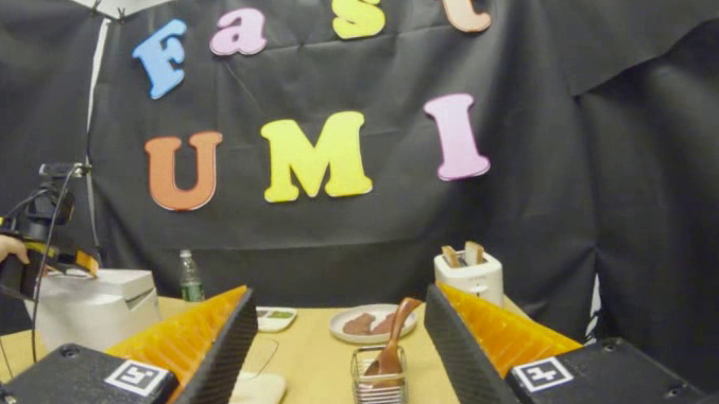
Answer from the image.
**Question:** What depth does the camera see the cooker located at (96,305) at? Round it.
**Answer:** 0.42 meters

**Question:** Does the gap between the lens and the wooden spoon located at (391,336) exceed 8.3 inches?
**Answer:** yes

